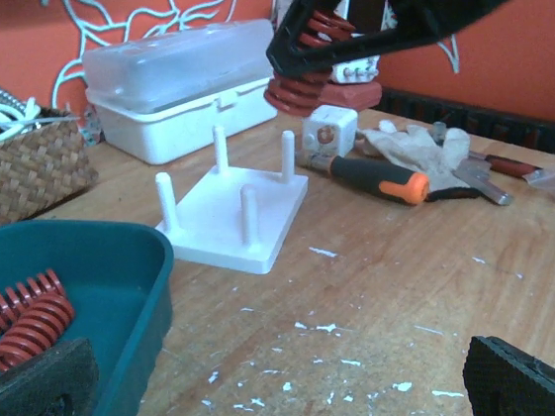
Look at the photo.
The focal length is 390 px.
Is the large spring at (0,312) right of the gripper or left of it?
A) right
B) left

B) left

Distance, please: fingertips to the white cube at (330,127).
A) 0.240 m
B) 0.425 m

B) 0.425 m

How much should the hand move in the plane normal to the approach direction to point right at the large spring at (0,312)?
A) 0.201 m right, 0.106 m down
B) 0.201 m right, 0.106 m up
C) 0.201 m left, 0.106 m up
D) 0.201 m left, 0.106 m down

D) 0.201 m left, 0.106 m down

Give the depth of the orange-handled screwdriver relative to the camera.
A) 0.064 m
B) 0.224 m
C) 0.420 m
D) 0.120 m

C) 0.420 m

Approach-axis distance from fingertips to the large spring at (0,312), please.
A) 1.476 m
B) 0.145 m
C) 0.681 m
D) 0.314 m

B) 0.145 m

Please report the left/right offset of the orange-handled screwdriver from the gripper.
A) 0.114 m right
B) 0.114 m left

A) 0.114 m right

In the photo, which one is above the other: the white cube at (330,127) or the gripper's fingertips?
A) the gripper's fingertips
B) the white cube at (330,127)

B) the white cube at (330,127)

